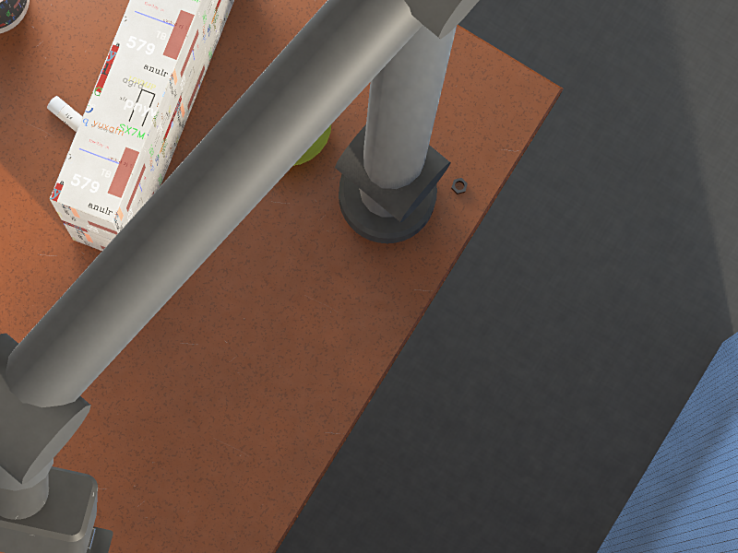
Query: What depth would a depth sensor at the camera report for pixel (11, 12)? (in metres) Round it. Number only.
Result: 2.1
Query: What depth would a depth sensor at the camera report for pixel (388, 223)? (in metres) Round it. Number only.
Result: 2.1
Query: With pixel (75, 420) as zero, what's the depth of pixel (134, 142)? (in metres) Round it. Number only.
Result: 0.4
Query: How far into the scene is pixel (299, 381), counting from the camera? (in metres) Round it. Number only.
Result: 2.1
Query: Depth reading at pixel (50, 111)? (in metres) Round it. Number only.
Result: 2.1
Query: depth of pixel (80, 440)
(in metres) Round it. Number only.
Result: 2.1
